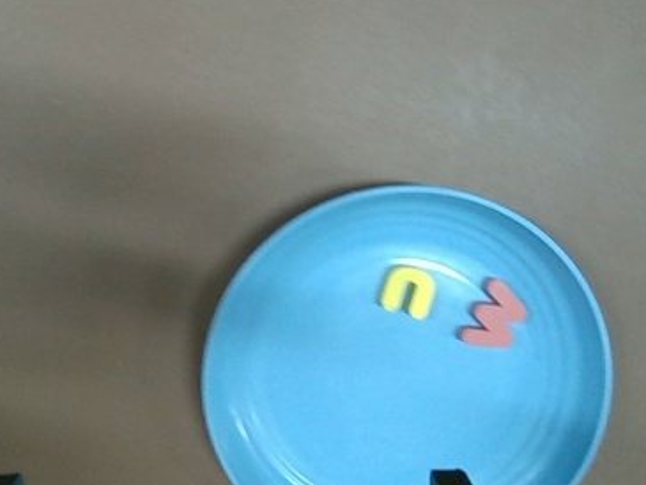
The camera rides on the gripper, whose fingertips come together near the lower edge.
Which way, up or down in its own camera frame, should the end effector shift to point directly at the yellow u-shaped letter at pixel [409, 289]? Use a full sentence. Answer: In the camera picture, the vertical way to aim at the yellow u-shaped letter at pixel [409, 289] is up.
Give the horizontal offset in the image from the fingertips to the small red zigzag letter at pixel [505, 308]. Use a full sentence. Answer: Measured left/right from the fingertips, the small red zigzag letter at pixel [505, 308] sits 12.6 cm to the right.
In the left-right direction, how far is the yellow u-shaped letter at pixel [409, 289] from the fingers? Use a full sentence. Answer: For the fingers to line up with the yellow u-shaped letter at pixel [409, 289], the hand should shift 8.0 cm to the right.
Which way is the sky-blue round plastic plate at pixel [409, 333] from the fingertips, left or right, and how far? Use a full sentence. Answer: To be in line with the sky-blue round plastic plate, the fingertips should slide 8.1 cm to the right.
If the end effector travels 40 cm straight along where it's pointed, does it stop short of the sky-blue round plastic plate? Answer: no
Would the hand remain short of the yellow u-shaped letter at pixel [409, 289] following a 8 cm forward move along its axis? Answer: yes
